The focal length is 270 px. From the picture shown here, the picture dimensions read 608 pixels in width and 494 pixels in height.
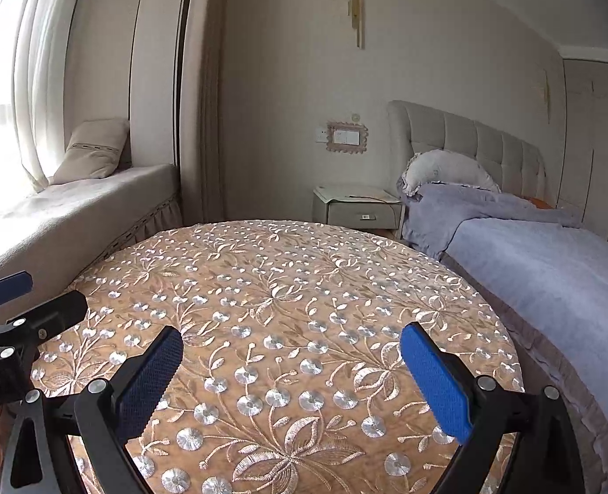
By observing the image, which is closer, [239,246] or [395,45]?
[239,246]

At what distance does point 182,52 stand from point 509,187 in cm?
251.2

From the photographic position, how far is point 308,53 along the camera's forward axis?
1367mm

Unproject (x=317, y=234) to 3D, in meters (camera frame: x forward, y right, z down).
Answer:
(0.651, 0.032, -0.030)

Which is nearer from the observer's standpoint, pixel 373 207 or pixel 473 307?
pixel 473 307

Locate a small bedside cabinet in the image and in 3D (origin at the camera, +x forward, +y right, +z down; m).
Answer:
(356, 209), at (1.441, 0.286, -0.202)

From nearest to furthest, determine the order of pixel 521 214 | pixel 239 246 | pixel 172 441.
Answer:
pixel 172 441 < pixel 239 246 < pixel 521 214

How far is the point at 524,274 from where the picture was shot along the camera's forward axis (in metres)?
0.694

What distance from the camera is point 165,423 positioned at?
7.46 inches

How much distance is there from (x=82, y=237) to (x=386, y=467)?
0.649 m

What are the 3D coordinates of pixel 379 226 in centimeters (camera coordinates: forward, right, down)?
(150.2, 43.2, -12.0)

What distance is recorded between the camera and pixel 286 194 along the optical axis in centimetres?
170.4

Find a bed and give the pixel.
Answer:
(557, 264)

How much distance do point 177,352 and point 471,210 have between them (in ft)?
4.427

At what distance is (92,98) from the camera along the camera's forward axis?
0.928 metres

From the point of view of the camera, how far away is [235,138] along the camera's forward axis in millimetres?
1509

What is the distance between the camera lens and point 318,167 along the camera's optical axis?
1673 millimetres

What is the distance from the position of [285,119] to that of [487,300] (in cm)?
143.6

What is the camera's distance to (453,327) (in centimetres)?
34.2
